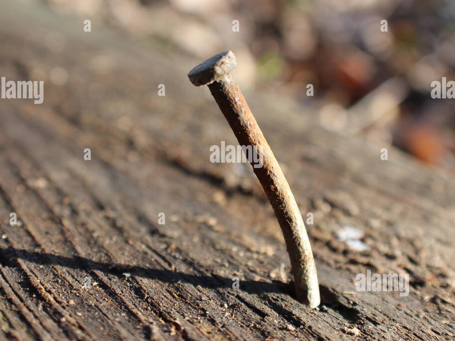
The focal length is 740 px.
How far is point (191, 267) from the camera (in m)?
0.15
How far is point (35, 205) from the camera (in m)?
0.17
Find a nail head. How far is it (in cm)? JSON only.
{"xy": [212, 69], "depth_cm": 12.9}
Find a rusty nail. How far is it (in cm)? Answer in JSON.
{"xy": [264, 171], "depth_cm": 14.0}
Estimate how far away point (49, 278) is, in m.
0.14
